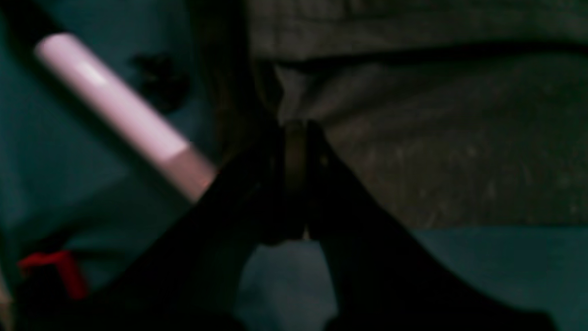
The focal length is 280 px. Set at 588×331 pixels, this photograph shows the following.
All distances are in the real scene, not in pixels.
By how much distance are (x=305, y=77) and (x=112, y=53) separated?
8.8 cm

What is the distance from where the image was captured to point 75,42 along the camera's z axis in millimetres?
121

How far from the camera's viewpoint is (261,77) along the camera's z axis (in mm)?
111

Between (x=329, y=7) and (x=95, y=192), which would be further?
(x=95, y=192)

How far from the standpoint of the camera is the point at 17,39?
126mm

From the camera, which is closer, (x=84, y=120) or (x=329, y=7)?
(x=329, y=7)

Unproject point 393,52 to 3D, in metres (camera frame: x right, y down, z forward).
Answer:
(0.039, -0.044, 0.108)

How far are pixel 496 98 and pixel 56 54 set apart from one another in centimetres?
18.7

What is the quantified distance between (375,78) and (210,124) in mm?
72

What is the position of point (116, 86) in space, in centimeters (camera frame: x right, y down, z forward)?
(-7.8, -3.5, 12.0)

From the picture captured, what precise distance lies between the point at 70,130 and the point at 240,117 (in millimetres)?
91

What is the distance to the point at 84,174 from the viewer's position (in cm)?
14.0

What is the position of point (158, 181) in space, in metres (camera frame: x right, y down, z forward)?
(-0.067, 0.008, 0.136)

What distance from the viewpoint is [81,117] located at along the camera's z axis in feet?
0.437

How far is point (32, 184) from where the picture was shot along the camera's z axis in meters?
0.144

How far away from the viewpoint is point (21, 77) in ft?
0.429

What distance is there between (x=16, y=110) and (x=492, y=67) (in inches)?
8.62

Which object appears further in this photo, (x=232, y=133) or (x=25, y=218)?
(x=25, y=218)

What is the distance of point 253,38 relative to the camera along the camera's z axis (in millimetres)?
107

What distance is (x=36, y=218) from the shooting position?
0.485 feet

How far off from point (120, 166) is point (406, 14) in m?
0.146
